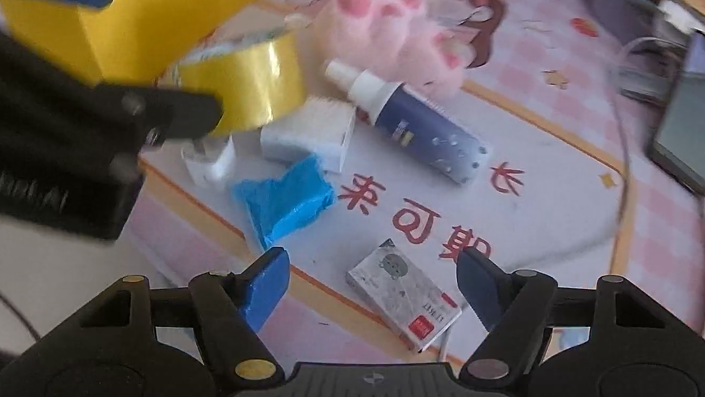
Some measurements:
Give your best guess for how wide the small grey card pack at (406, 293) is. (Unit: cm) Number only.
3.1

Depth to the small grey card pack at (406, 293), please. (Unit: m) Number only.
0.191

